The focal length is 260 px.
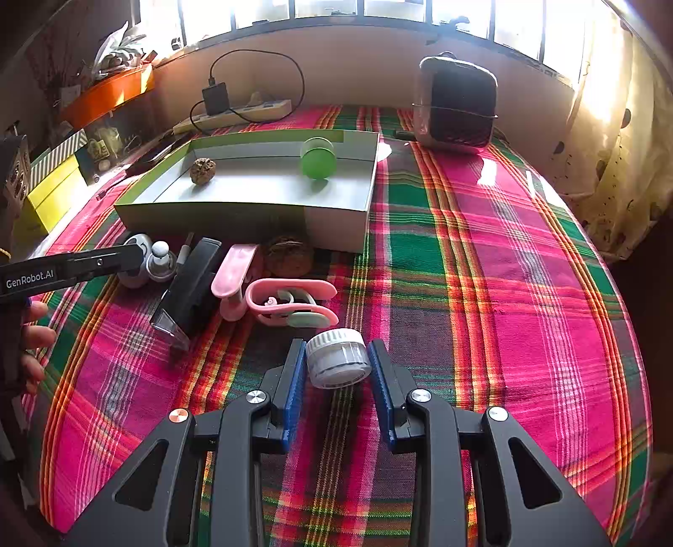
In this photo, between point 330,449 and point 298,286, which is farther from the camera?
point 298,286

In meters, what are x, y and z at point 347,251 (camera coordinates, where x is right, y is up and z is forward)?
(0.008, 0.020, 0.170)

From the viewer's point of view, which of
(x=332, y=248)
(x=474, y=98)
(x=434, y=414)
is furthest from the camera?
(x=474, y=98)

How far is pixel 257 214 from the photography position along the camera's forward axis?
15.7 cm

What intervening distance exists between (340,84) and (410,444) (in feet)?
1.938

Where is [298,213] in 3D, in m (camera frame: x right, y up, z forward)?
(-0.022, 0.042, 0.151)

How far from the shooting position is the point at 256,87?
440 millimetres

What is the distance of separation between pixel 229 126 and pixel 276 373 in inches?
19.37

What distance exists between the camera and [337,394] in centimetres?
11.5

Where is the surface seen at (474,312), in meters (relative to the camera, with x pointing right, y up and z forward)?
(0.084, -0.018, 0.140)

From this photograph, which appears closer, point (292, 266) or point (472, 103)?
point (292, 266)

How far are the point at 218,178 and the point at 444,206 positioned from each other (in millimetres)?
235

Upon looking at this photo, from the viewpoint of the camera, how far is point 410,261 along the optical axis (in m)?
0.166

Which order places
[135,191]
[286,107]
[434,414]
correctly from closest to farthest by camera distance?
[434,414]
[135,191]
[286,107]

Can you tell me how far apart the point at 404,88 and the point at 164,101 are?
594mm

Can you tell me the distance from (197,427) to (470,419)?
0.290ft

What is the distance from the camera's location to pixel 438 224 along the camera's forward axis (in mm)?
189

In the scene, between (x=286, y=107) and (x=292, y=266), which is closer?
(x=292, y=266)

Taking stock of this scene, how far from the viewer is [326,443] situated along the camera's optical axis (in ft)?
0.327

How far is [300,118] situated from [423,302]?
1.334 ft

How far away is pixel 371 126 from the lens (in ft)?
1.157

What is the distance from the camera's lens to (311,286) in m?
0.136

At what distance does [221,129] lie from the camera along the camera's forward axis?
0.394 metres
